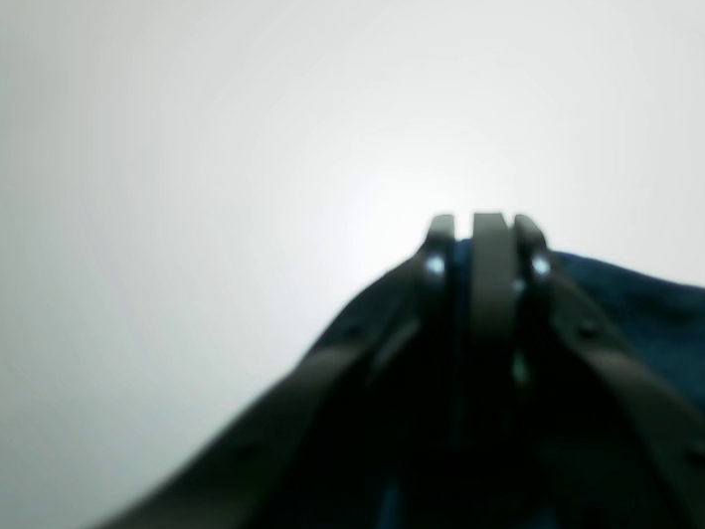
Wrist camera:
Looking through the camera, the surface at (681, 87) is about 246 millimeters away.
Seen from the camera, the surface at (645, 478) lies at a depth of 57 millimeters.
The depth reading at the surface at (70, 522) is 189 millimeters.
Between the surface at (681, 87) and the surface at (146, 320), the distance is 263 millimeters.
